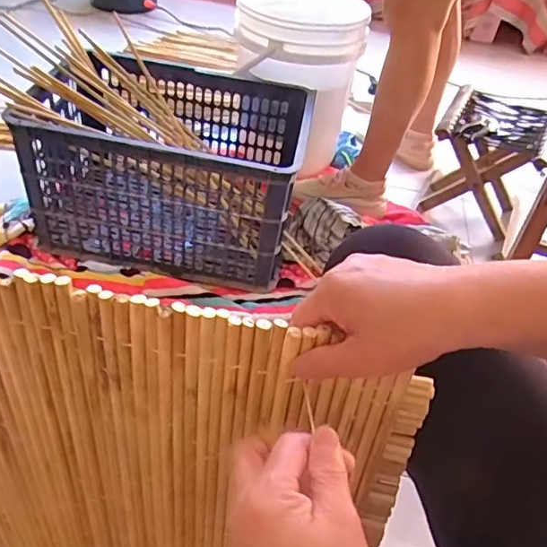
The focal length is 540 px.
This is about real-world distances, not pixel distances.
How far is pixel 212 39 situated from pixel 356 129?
56.3 centimetres

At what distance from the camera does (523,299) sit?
0.29 meters

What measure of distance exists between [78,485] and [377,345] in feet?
1.13

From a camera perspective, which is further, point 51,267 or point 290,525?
point 51,267

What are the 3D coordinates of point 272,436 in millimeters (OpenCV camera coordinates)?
(-1, 122, 404)

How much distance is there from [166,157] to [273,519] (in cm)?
70.1

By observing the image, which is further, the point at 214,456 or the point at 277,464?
the point at 214,456

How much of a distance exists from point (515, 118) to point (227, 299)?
2.445 ft

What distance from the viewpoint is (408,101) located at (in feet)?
3.69

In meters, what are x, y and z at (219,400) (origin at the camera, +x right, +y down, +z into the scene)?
(-0.040, 0.093, 0.395)

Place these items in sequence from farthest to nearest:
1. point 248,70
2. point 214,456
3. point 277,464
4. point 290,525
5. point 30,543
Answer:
point 248,70, point 30,543, point 214,456, point 277,464, point 290,525

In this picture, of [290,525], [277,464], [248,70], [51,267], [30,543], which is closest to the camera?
[290,525]

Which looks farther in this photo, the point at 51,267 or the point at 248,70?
the point at 248,70

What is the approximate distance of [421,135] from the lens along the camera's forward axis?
140.8cm

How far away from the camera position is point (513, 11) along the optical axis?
6.811 feet

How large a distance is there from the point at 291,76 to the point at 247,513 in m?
1.02

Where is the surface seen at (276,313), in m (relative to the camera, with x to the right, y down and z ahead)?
(0.006, 0.075, 1.022)

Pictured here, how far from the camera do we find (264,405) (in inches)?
15.38

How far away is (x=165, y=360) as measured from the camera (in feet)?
1.24

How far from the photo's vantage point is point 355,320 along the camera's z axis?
12.35 inches

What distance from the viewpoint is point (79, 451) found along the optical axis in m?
0.46

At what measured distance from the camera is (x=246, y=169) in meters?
0.85

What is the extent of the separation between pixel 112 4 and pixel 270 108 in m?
1.38
